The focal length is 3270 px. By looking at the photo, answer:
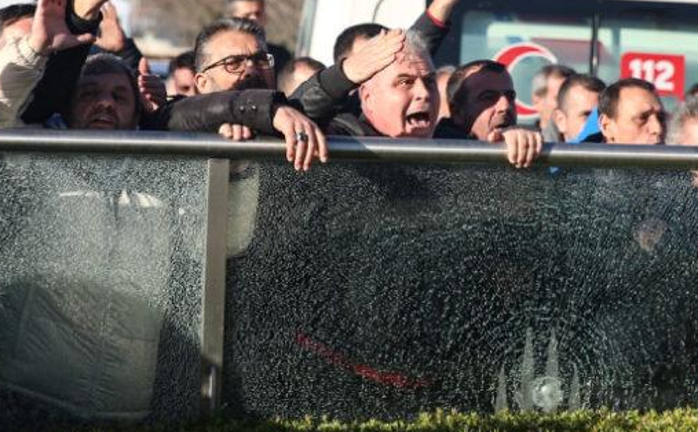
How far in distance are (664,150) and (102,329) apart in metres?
1.95

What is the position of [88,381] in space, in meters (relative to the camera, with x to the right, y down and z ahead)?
(-0.78, 0.50, 9.82)

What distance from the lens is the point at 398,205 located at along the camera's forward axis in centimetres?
1016

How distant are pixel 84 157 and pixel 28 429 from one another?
83cm

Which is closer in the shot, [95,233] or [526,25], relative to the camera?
[95,233]

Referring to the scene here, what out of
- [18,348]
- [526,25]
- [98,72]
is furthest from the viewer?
[526,25]

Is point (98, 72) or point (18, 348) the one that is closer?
point (18, 348)

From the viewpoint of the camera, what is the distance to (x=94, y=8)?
10183 millimetres

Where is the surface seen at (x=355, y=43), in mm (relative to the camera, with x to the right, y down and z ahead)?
(30, -757, 14305)

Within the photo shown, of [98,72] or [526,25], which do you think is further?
[526,25]

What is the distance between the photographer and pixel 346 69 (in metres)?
10.7

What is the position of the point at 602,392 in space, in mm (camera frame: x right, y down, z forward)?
(820, 573, 10577)

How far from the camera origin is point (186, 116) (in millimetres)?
10543

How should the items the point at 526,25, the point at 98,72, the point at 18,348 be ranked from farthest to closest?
the point at 526,25
the point at 98,72
the point at 18,348

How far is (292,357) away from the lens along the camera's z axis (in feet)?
33.0

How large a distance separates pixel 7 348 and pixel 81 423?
0.35 meters

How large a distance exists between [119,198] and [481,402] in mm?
1418

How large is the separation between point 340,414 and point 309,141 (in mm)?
977

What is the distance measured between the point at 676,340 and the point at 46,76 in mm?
2215

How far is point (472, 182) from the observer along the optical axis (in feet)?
33.6

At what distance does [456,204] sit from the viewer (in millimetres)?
10231

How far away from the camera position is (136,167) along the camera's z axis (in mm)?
9788

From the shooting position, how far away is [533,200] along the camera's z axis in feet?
33.9
